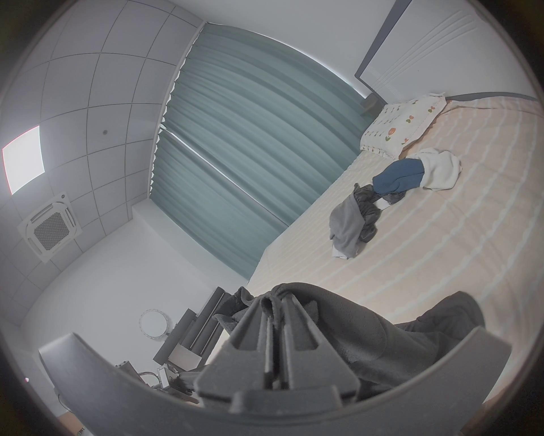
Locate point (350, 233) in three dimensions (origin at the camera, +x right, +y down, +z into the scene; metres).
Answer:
(0.263, 0.051, 0.456)

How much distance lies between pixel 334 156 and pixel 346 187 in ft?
2.269

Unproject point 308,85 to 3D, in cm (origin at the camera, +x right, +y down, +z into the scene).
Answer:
(37.0, -133.5, 113.8)

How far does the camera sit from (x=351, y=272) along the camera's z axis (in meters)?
0.424

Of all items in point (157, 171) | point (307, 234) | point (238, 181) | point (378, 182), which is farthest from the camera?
point (157, 171)

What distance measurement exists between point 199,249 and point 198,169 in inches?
62.63

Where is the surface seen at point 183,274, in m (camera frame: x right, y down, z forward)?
(-1.698, 1.075, 2.446)

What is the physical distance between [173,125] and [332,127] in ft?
7.125

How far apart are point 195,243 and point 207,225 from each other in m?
0.639

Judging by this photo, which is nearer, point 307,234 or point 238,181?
point 307,234

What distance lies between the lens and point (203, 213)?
7.656 feet

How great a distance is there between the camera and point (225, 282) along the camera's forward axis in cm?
264.8

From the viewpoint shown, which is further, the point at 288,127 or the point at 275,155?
the point at 275,155

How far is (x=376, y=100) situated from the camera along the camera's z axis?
84.3 cm

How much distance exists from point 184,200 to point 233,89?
1.898 m

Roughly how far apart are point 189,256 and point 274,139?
248.4 cm

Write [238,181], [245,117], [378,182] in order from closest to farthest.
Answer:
[378,182] < [245,117] < [238,181]

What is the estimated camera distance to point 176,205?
246.4 centimetres

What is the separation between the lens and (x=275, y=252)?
1.370 meters

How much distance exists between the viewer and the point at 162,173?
86.69 inches

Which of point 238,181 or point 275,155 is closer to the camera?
point 275,155

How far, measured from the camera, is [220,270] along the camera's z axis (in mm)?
2722

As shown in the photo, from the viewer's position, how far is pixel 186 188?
7.182 ft
